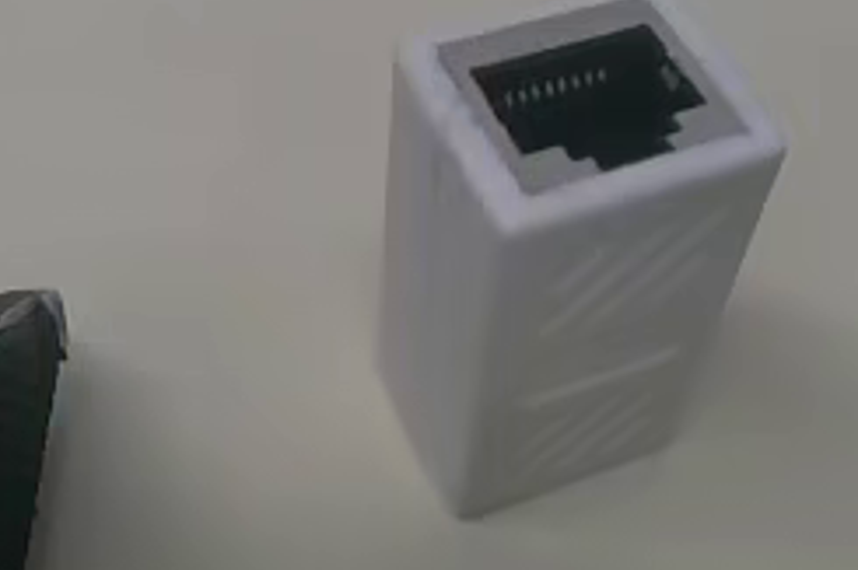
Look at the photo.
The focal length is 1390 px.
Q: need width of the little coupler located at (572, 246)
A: 2.5 centimetres
